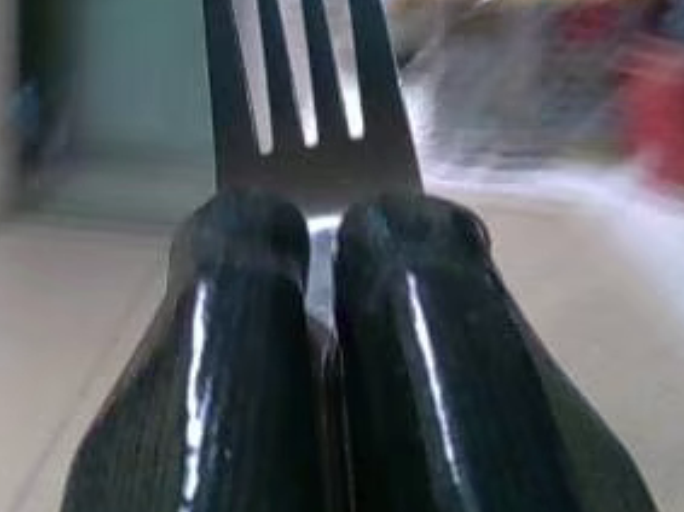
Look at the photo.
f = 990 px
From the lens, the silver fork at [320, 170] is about 11.9cm away.
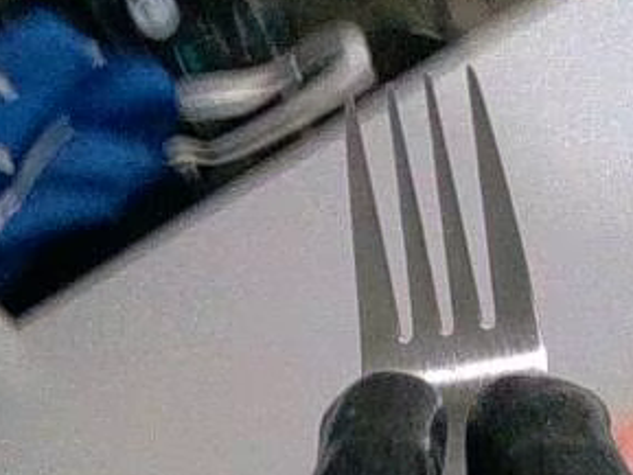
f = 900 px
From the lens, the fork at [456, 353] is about 11.3cm away.
